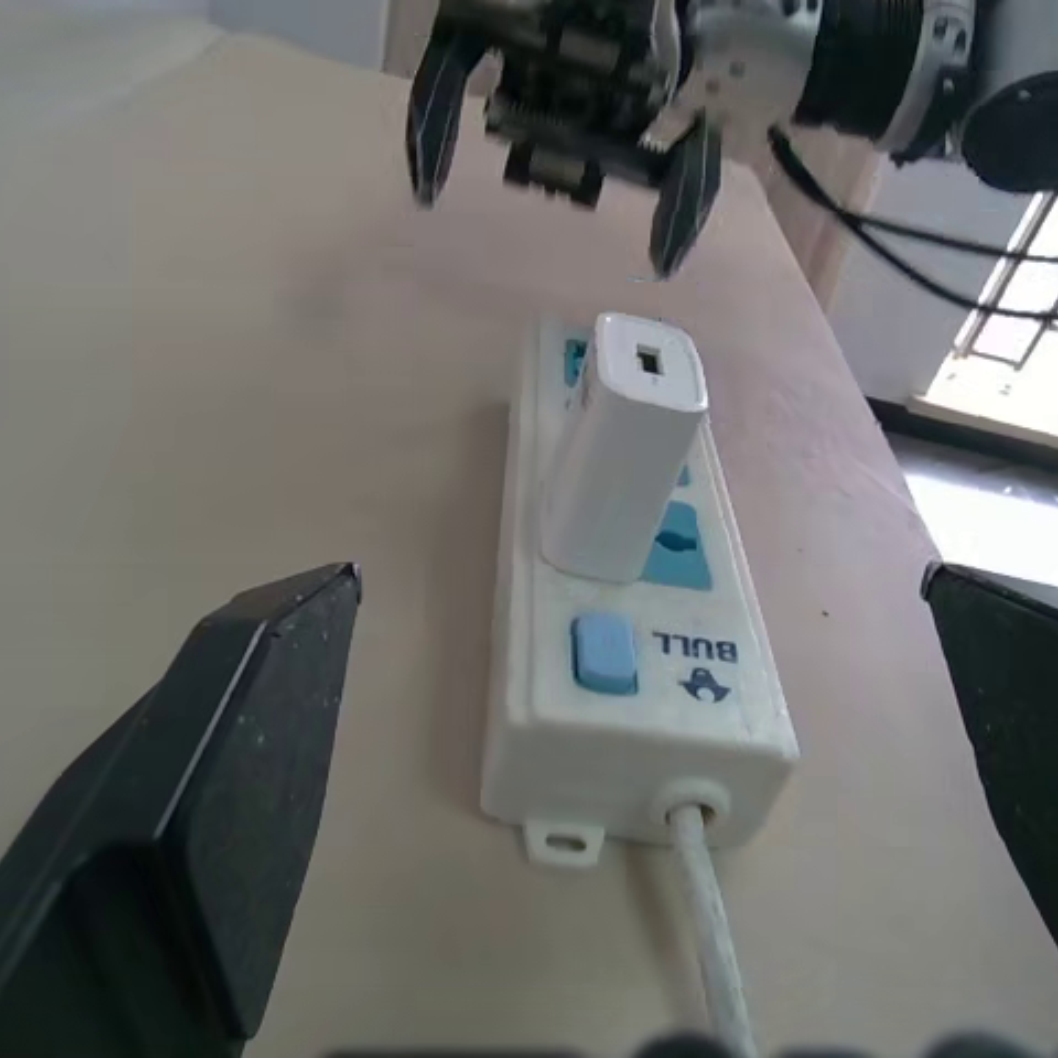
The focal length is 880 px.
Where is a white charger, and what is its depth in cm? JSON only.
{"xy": [635, 417], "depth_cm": 16.3}
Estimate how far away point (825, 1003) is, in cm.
16.9
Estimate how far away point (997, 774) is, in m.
0.09
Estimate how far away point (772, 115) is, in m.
0.31
